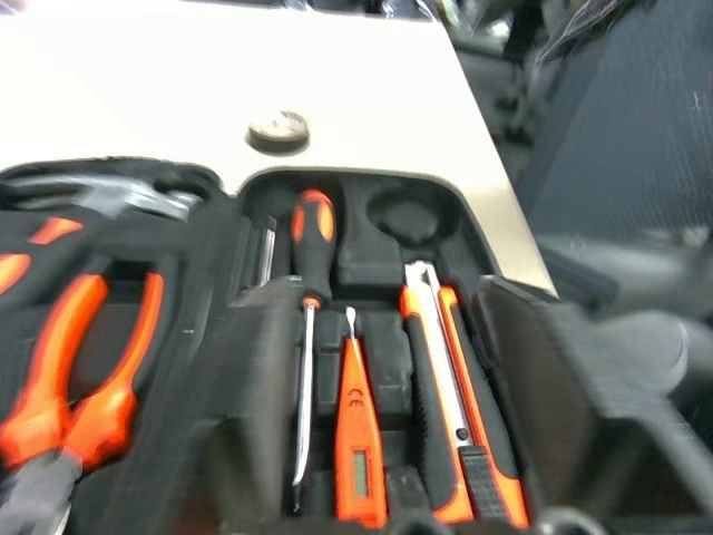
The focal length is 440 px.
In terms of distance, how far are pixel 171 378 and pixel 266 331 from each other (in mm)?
119

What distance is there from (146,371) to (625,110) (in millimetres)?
1042

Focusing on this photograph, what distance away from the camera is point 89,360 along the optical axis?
185mm

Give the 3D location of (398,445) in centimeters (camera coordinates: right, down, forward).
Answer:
(1.7, 7.1, 17.8)

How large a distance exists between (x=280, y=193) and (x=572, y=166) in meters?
0.921

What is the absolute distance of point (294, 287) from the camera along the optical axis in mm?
98

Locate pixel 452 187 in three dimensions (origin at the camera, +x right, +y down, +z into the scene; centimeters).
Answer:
(6.1, -5.1, 27.8)

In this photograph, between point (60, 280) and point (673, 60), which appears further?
point (673, 60)

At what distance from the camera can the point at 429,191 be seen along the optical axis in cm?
28.2

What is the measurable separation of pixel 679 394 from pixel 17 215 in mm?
490

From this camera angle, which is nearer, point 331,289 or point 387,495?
point 387,495

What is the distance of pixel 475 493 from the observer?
157 mm

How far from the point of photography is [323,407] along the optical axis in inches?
7.06

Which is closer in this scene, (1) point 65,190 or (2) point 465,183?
(1) point 65,190

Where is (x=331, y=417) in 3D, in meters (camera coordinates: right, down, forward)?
(-0.010, 0.060, 0.179)

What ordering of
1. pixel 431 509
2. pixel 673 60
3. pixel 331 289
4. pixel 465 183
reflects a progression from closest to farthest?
pixel 431 509 < pixel 331 289 < pixel 465 183 < pixel 673 60

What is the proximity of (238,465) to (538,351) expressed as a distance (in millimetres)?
52

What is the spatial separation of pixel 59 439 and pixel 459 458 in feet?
0.478

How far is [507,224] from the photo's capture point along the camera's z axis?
0.977 feet

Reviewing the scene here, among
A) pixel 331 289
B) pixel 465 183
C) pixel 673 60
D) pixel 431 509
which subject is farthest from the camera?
pixel 673 60

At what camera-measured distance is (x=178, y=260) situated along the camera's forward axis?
220 mm

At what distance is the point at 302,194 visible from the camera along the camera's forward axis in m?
0.275

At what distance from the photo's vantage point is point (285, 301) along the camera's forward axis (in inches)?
3.26
